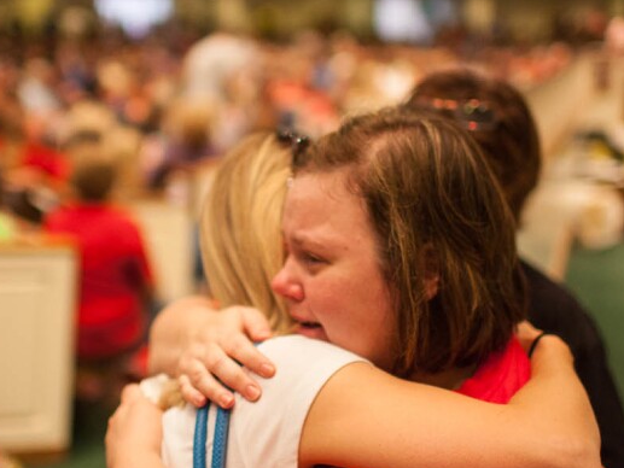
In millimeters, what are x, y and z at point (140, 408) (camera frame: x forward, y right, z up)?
(1428, -254, -259)

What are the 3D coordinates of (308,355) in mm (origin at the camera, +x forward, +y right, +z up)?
(1186, -5, -148)

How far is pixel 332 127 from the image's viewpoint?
1.47 metres

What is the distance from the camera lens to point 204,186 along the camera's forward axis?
5.97m

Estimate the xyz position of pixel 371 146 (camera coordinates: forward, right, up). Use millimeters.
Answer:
(1230, 74, 111)

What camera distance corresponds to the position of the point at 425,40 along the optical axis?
30.9m

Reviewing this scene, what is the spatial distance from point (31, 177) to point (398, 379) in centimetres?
619

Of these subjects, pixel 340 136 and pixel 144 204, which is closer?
pixel 340 136

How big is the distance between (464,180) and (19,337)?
394 cm

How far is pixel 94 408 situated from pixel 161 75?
985 cm

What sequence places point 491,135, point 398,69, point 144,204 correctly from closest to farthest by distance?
point 491,135 < point 144,204 < point 398,69

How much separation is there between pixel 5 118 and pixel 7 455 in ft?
11.8

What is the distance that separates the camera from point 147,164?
292 inches

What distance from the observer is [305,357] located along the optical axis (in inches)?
46.6

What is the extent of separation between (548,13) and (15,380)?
29.5 m

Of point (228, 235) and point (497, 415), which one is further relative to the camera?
point (228, 235)

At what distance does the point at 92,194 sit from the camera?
5.01 metres

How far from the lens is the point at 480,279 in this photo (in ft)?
4.16

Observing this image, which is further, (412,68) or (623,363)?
(412,68)

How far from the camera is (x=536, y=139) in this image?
1.88 metres

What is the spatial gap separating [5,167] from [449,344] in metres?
6.35

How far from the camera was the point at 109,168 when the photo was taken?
4.94 metres

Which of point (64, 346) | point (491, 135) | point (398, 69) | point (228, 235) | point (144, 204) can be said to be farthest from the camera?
point (398, 69)
